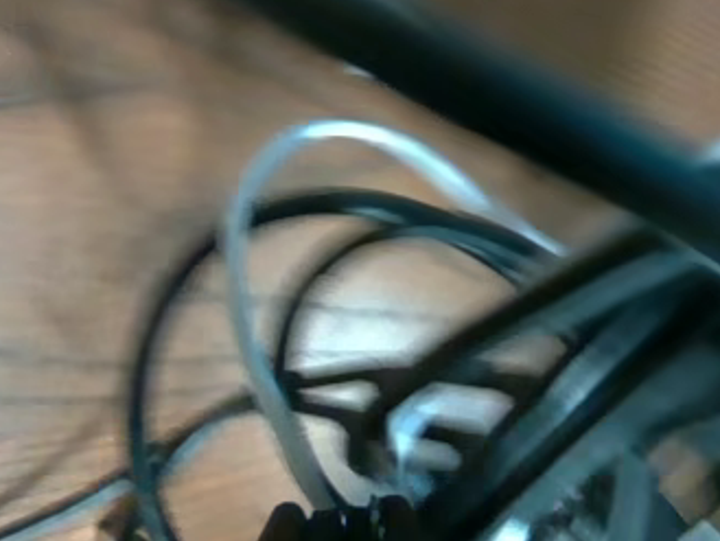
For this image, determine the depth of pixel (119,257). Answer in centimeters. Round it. Approximately 20 centimeters.
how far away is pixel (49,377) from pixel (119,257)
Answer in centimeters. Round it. Approximately 4 centimeters.
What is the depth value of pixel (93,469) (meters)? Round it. Approximately 0.24 meters.
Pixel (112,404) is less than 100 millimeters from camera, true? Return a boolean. False
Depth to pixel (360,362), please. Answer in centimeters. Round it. Approximately 28 centimeters.
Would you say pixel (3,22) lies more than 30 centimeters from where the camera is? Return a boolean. False
